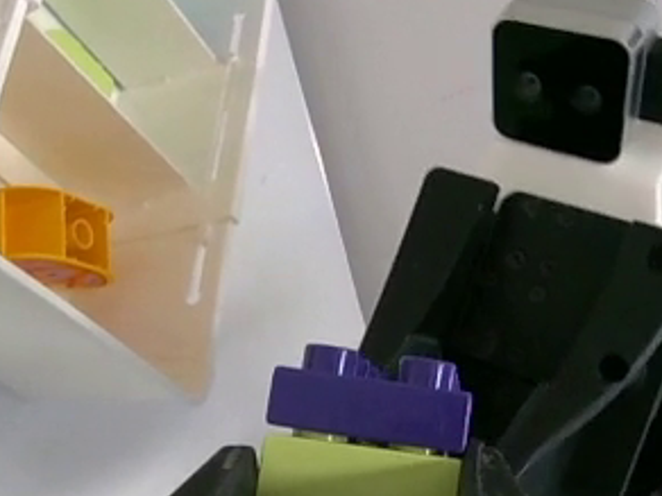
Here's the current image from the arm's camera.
The image puts the point at (631, 48) at a depth of 0.239 m.
Depth-wise, the point at (552, 37) exceeds the point at (348, 392) by 0.111 m.
Looking through the camera, the point at (413, 300) is about 0.243 m away.
The distance between the lens and the point at (307, 234) is 0.723 m.
Measured in 3D, the distance from the point at (413, 300) to the point at (277, 32) is 0.545 m.
The distance between the lens and the point at (277, 32) is 0.751 m.
